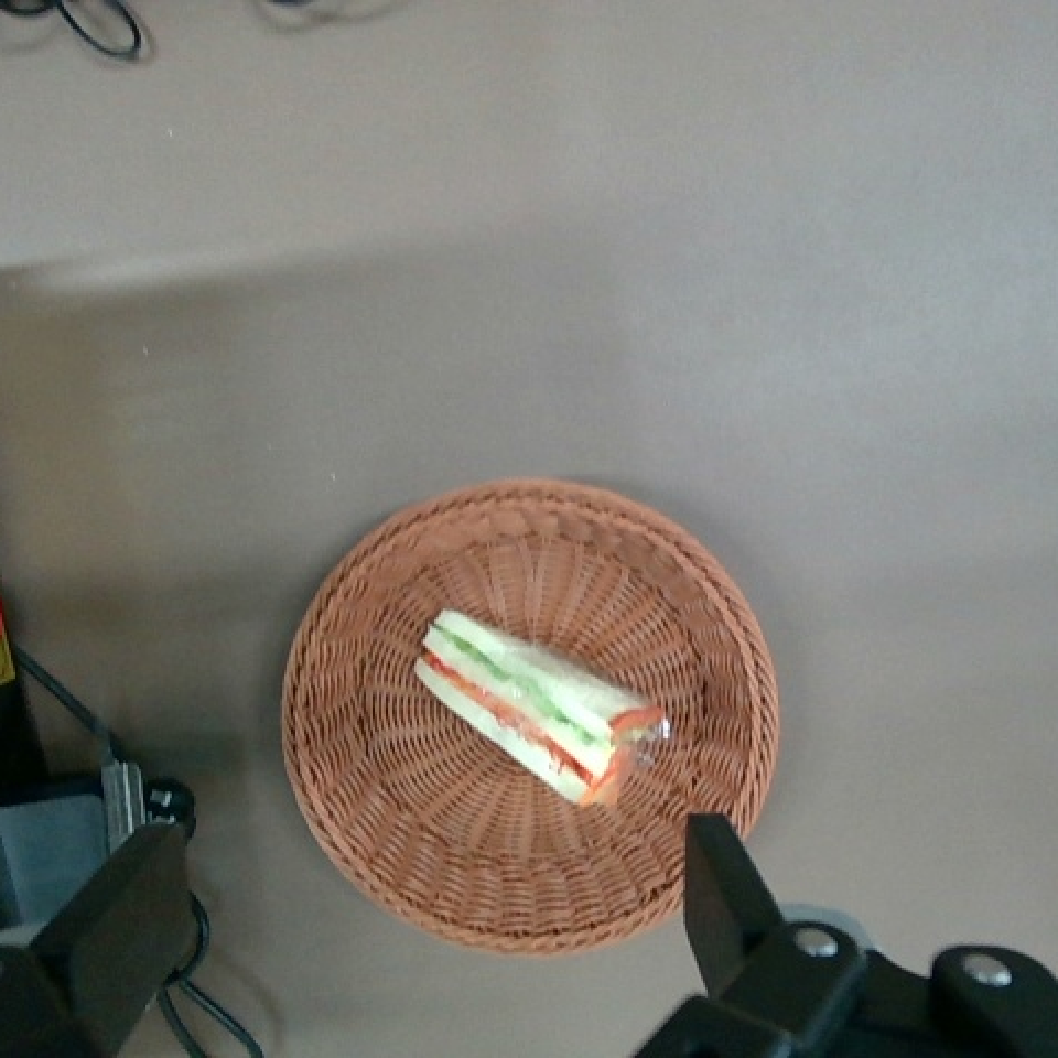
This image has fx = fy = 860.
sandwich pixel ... [538, 706]
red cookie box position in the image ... not in frame
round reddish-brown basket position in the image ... [508, 871]
